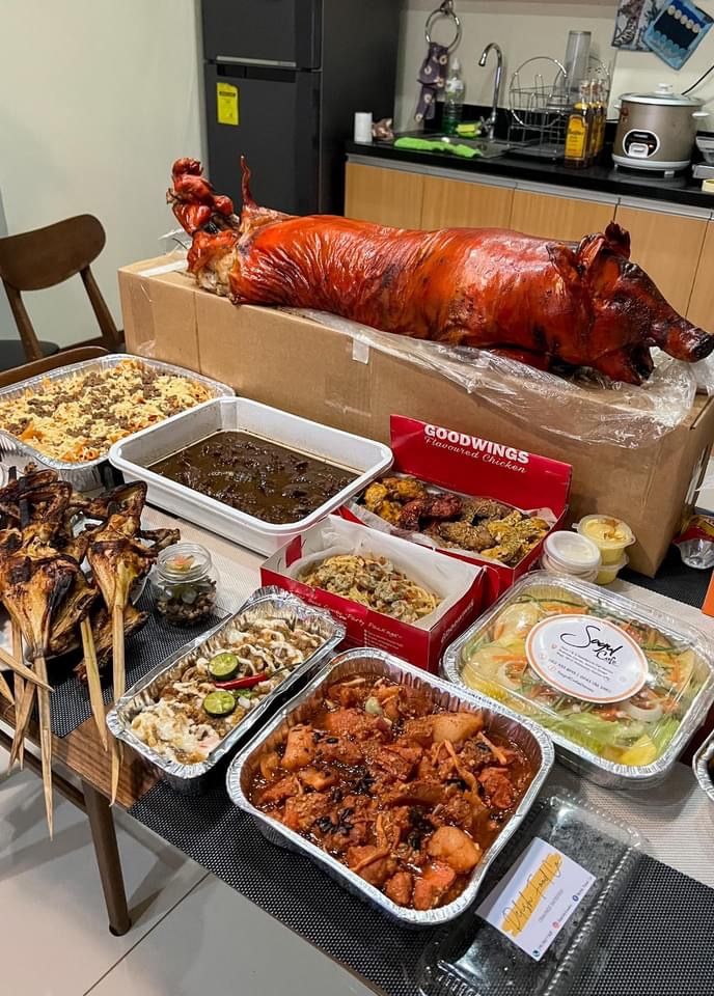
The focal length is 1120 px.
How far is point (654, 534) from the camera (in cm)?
136.4
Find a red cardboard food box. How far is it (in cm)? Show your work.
Pixel: (475, 481)
Endpoints: (394, 459), (565, 517)
Apparent span = √((565 - 394)² + (517 - 459)²) = 181 px
Physical span ≈ 22.6 cm
Depth = focal length × physical span / apparent span = 1120 × 22.6 / 181 = 139.8 cm
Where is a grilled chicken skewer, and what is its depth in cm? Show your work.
Pixel: (118, 584)
Endpoints: (112, 802), (134, 488)
Apparent span = √((134 - 112)² + (802 - 488)²) = 315 px
Physical span ≈ 35.1 cm
Depth = focal length × physical span / apparent span = 1120 × 35.1 / 315 = 124.8 cm
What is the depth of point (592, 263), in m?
1.322
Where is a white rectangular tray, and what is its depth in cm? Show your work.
Pixel: (263, 429)
Endpoints: (111, 462), (389, 466)
Apparent span = √((389 - 111)² + (466 - 462)²) = 278 px
Physical span ≈ 37.6 cm
Depth = focal length × physical span / apparent span = 1120 × 37.6 / 278 = 151.5 cm
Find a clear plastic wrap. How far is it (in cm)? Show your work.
Pixel: (539, 386)
Endpoints: (290, 308), (685, 417)
Apparent span = √((685 - 290)² + (417 - 308)²) = 410 px
Physical span ≈ 50.5 cm
Depth = focal length × physical span / apparent span = 1120 × 50.5 / 410 = 138.0 cm
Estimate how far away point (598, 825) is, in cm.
107.3
